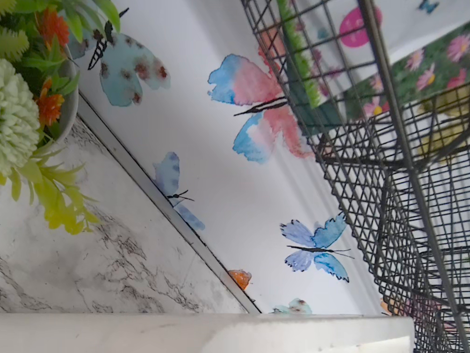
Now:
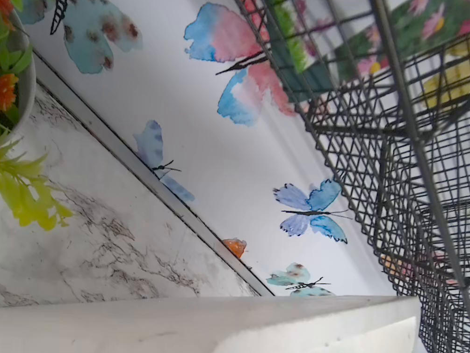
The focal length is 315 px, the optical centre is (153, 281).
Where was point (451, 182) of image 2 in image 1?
[446, 226]
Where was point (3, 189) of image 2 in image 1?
[40, 191]
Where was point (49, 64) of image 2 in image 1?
[83, 95]
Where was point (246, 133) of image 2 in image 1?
[258, 170]
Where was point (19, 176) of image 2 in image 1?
[55, 182]
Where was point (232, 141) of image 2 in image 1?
[244, 176]
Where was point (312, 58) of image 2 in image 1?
[325, 97]
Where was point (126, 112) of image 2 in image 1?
[148, 142]
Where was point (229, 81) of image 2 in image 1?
[245, 122]
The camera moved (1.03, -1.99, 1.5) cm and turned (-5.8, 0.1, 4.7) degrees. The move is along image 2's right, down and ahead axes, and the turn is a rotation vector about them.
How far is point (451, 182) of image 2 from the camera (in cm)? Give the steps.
In image 1: (446, 226)
Lens distortion: small, but non-square pixels can throw off triangulation
Depth by eye: about 31.3 cm
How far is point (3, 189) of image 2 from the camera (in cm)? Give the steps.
In image 1: (40, 191)
Lens distortion: small, but non-square pixels can throw off triangulation
Depth by eye: about 20.0 cm
